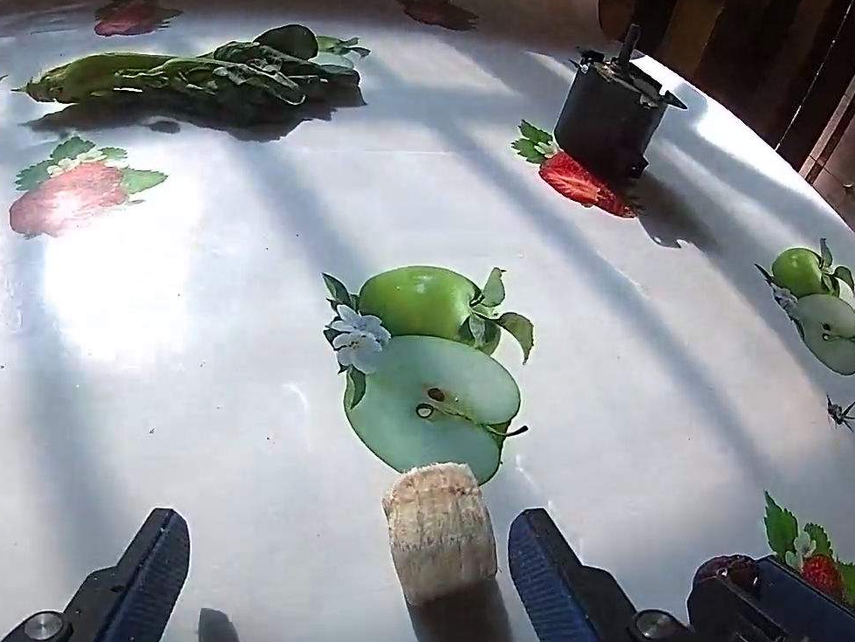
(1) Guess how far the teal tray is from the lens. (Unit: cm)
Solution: not in frame
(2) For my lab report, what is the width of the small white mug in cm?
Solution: not in this picture
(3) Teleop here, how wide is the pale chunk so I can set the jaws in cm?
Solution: 2.5
